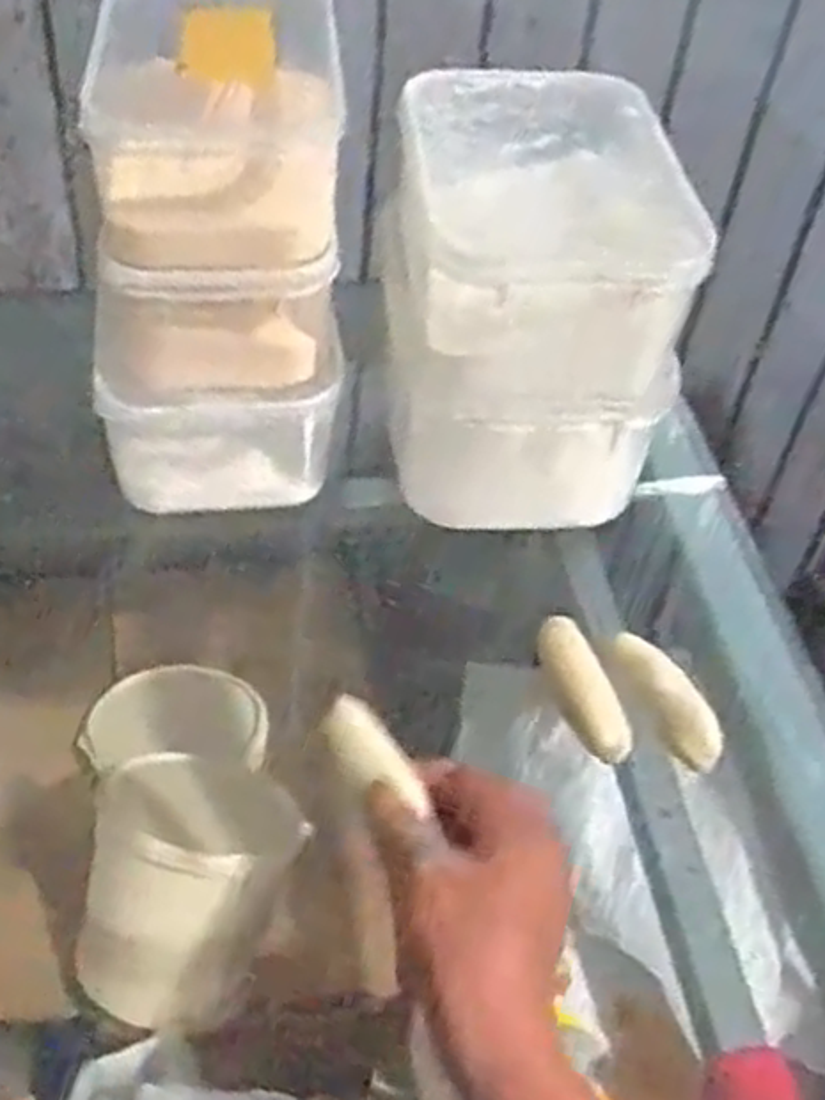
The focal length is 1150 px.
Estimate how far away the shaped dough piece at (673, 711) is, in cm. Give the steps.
Endpoints: (620, 632), (712, 771)
True size ≈ 8.1 cm
Size in pixels = √((712 − 620)² + (771 − 632)²) = 167 px
Distance = focal length × true size / size in pixels = 1150 × 8.1 / 167 = 55.8 cm
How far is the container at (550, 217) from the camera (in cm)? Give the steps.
Endpoints: (554, 71), (554, 407)
True size ≈ 17.8 cm
Size in pixels = 407 − 71 = 336 px
Distance = focal length × true size / size in pixels = 1150 × 17.8 / 336 = 60.9 cm
